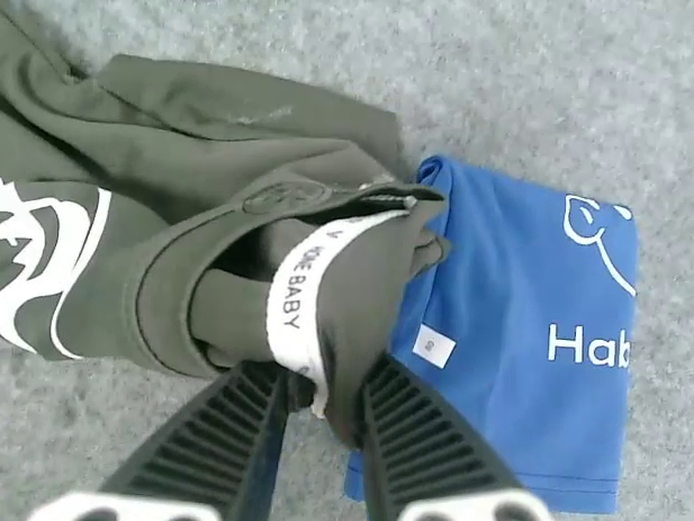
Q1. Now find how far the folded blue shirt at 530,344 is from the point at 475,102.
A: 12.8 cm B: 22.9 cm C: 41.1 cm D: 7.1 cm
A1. A

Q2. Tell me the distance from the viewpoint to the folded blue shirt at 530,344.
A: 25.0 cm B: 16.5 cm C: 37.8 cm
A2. A

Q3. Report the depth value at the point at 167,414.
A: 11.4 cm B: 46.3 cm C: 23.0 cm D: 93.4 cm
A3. C

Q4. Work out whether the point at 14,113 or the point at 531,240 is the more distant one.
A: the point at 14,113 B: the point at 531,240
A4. B

